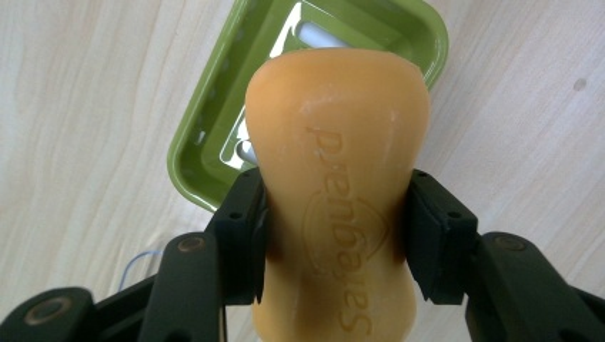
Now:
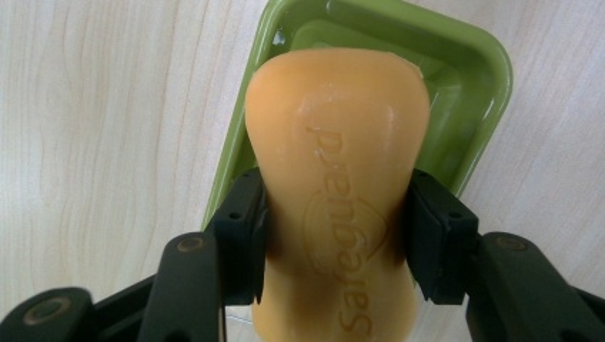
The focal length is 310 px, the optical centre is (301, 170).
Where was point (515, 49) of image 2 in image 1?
[461, 34]
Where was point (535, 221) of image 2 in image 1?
[459, 187]
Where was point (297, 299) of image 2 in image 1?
moved
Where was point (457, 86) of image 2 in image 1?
[408, 52]
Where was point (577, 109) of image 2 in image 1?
[502, 94]
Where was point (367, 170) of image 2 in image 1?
moved
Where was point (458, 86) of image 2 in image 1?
[409, 52]
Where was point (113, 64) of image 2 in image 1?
out of view
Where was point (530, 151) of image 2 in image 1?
[462, 125]
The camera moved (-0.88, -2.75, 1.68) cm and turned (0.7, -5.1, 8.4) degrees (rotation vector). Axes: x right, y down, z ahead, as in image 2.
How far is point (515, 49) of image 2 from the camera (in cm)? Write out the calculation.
Same point in image 1: (461, 34)
Lens distortion: small
With the camera's turn undone = (461, 34) rotated by (-0.7, 5.1, -8.4) degrees = (474, 7)
Parallax in y = 7 - 49 = -42 px
Pixels from centre = 7 - 170 = -163 px
Depth = (focal length * move down - pixels from centre * move ahead) / parallax = (310 * (-2.75) - (-163) * 1.68) / (-42) = (-852.5 - (-273.84)) / (-42) = -578.66 / (-42) = 13.8 cm
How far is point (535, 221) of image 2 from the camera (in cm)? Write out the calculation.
Same point in image 1: (459, 187)
Lens distortion: small
With the camera's turn undone = (459, 187) rotated by (-0.7, 5.1, -8.4) degrees = (497, 165)
Parallax in y = 165 - 221 = -56 px
Pixels from centre = 165 - 170 = -5 px
Depth = (focal length * move down - pixels from centre * move ahead) / parallax = (310 * (-2.75) - (-5) * 1.68) / (-56) = (-852.5 - (-8.4)) / (-56) = -844.1 / (-56) = 15.1 cm
